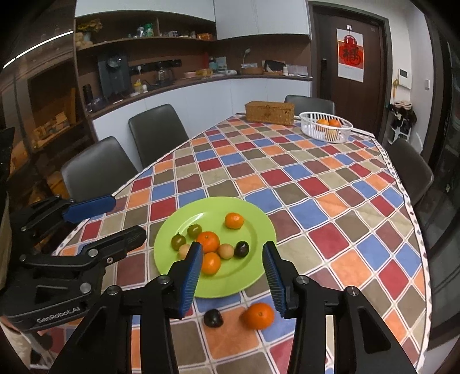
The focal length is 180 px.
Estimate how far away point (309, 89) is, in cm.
143.1
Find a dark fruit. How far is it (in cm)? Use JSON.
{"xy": [213, 317], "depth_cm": 19.8}
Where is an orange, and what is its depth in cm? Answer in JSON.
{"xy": [210, 242], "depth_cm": 28.4}
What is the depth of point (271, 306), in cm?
22.1
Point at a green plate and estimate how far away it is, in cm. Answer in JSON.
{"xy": [237, 274], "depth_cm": 25.5}
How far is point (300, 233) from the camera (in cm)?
31.9
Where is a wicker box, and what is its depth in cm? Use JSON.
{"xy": [280, 113], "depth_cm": 79.7}
